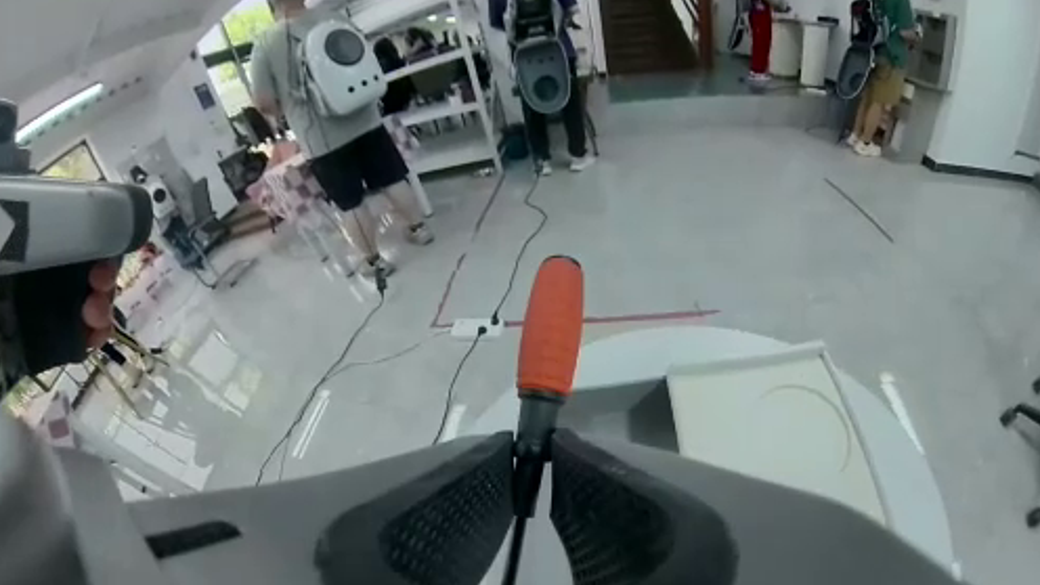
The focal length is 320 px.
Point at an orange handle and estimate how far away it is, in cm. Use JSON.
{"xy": [548, 332], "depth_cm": 11.7}
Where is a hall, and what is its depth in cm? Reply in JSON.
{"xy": [655, 227], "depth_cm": 155.1}
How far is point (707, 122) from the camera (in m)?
2.442
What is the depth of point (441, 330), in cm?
131.2
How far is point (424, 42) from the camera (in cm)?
317.0
